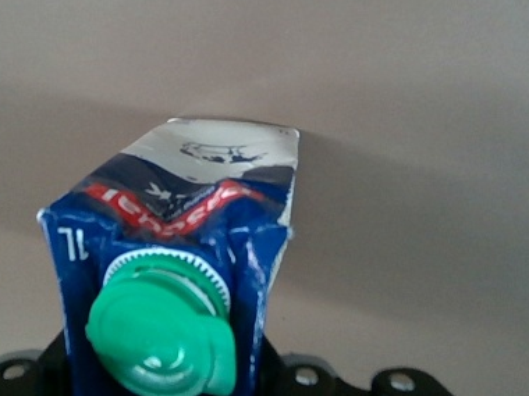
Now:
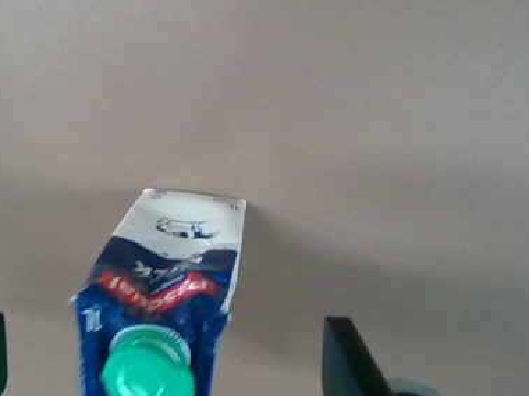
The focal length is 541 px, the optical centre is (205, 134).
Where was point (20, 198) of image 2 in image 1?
[14, 125]
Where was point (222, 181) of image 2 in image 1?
[266, 106]
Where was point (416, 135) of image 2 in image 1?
[525, 48]
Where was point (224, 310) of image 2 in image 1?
moved
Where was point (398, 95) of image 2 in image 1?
out of view
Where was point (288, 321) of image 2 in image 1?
[343, 276]
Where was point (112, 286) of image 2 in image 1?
moved
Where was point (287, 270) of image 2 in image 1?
[344, 216]
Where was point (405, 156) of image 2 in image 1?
[507, 76]
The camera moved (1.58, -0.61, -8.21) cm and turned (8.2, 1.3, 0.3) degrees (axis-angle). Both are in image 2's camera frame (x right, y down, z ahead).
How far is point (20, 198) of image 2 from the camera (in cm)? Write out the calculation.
Match in image 1: (14, 125)
Lens distortion: small
With the camera's turn undone = (14, 125) rotated by (-8.2, -1.3, -0.3) degrees = (-1, 204)
Disparity in x = -1 - 20 = -21 px
Pixels from centre = -1 - 205 = -206 px
Depth = (focal length × move right - pixels from centre × move ahead) / disparity = (541 × 1.58 - (-206) × (-8.21)) / (-21) = (854.78 - 1691.26) / (-21) = -836.48 / (-21) = 39.8 cm
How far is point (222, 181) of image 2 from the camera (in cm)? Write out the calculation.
Match in image 1: (266, 106)
Lens distortion: small
With the camera's turn undone = (266, 106) rotated by (-8.2, -1.3, -0.3) degrees = (254, 183)
Disparity in x = 254 - 222 = 32 px
Pixels from centre = 254 - 205 = 49 px
Depth = (focal length × move right - pixels from centre × move ahead) / disparity = (541 × 1.58 - 49 × (-8.21)) / 32 = (854.78 - (-402.29)) / 32 = 1257.07 / 32 = 39.3 cm
